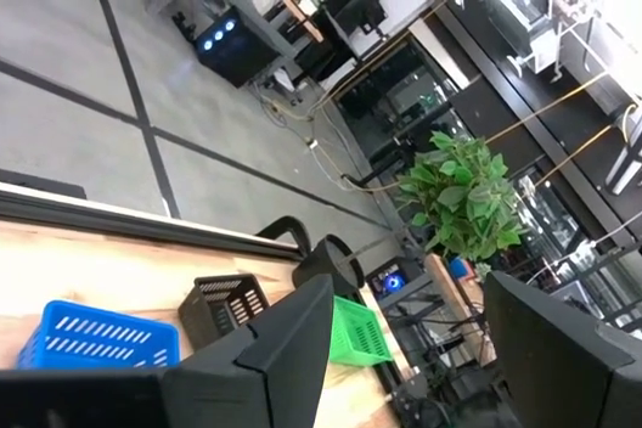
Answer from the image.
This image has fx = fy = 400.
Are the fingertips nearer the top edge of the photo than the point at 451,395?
Yes
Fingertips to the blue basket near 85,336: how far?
Around 0.346 m
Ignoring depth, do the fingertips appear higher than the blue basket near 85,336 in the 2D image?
Yes
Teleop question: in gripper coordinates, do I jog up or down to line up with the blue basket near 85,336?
Down
